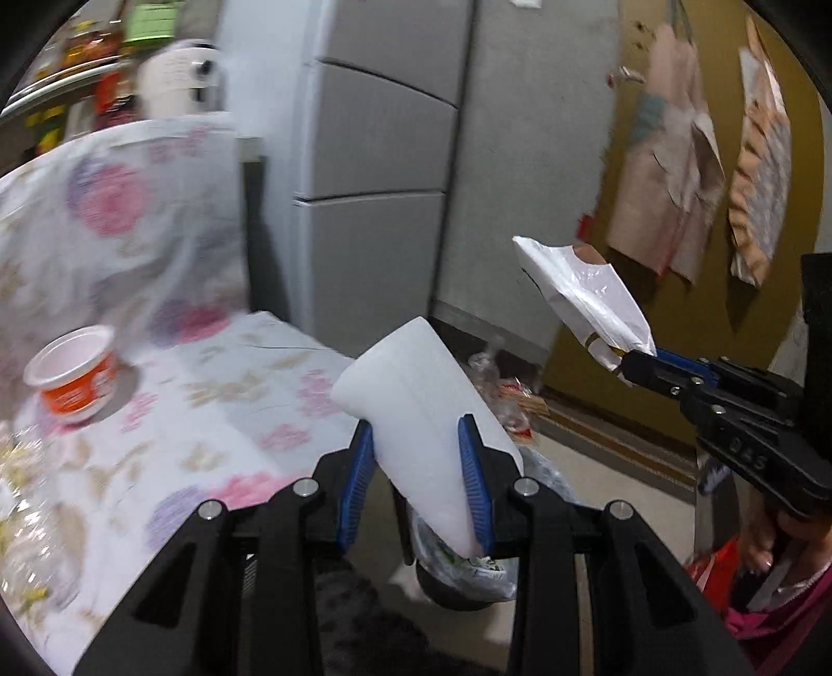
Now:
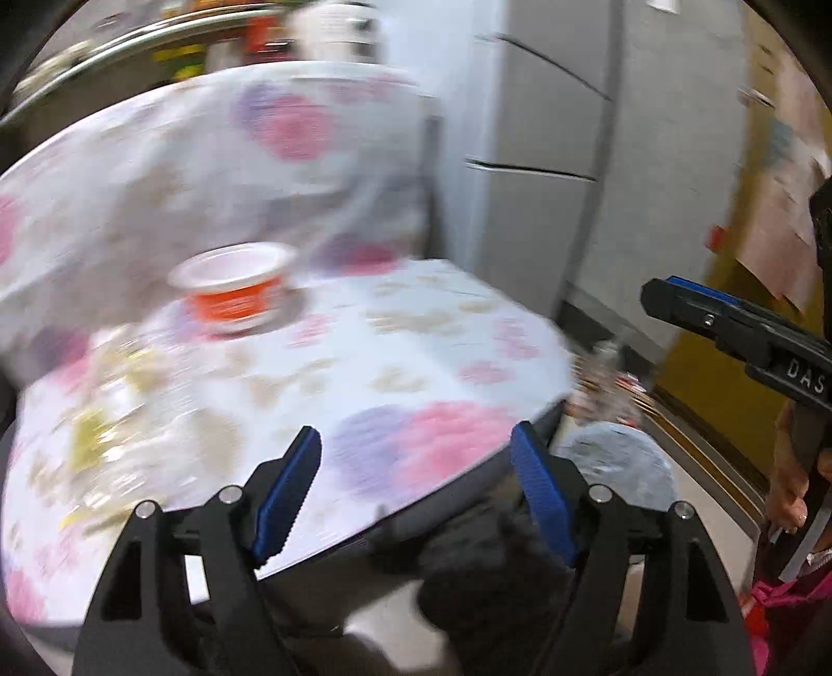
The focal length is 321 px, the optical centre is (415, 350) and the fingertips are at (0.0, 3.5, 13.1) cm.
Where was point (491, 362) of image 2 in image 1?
[292, 424]
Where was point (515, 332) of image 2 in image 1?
[321, 385]
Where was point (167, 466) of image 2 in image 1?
[42, 557]
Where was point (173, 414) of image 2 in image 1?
[40, 508]
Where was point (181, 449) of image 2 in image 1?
[49, 540]
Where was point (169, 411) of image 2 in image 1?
[38, 506]
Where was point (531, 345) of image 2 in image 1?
[334, 397]
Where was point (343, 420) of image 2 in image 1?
[155, 506]
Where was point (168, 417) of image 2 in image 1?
[38, 512]
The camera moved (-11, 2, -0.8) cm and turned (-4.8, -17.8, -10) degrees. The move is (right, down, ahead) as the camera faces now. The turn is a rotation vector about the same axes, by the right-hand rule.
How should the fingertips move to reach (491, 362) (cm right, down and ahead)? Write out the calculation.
Match in image 1: (292, 424)
Lens distortion: too large to triangulate
Depth ≈ 32.0 cm
Right of the camera = (x − centre x) × depth ÷ focal length = (491 − 415) × 32.0 ÷ 321 = 7.6 cm
Down from the camera = (y − centre y) × depth ÷ focal length = (362 − 350) × 32.0 ÷ 321 = 1.2 cm
Offset = (right, down, depth) − fingertips = (7.6, 1.2, 32.0) − (0.0, 3.5, 13.1) = (7.6, -2.3, 18.9) cm
If I closed now, would that point be between the fingertips? no
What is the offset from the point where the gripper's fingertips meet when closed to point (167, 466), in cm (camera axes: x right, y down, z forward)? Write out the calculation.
Match in image 1: (42, 557)
Lens distortion: too large to triangulate
Depth ≈ 19.0 cm
Right of the camera ≈ -20.2 cm
Down from the camera ≈ 9.4 cm
Offset = (right, down, depth) − fingertips = (-20.2, 9.4, 19.0) − (0.0, 3.5, 13.1) = (-20.2, 5.9, 5.9) cm
If I closed now, would that point be between the fingertips? no
